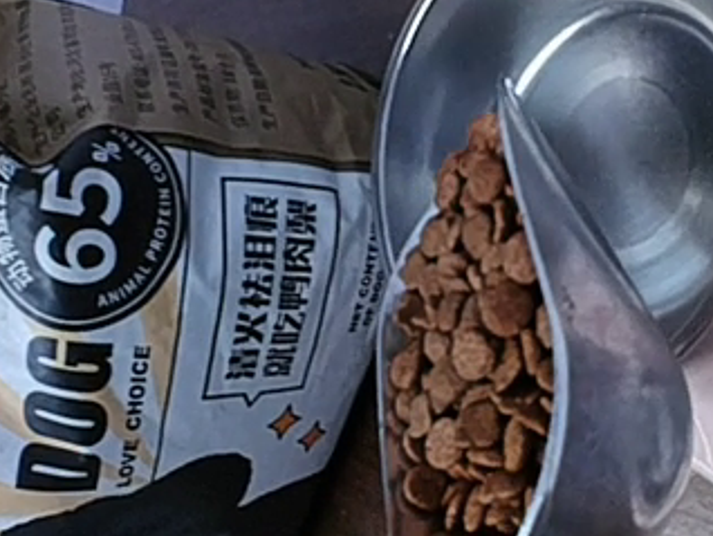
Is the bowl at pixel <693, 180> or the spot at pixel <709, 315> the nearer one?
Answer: Going with the spot at pixel <709, 315>.
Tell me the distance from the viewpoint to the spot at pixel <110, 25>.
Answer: About 10.6 in.
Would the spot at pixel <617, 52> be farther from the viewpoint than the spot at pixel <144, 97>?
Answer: no
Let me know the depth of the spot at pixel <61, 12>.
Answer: It's roughly 10.8 in from the lens.
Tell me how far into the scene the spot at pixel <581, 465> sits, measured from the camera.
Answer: About 3.5 in from the camera.
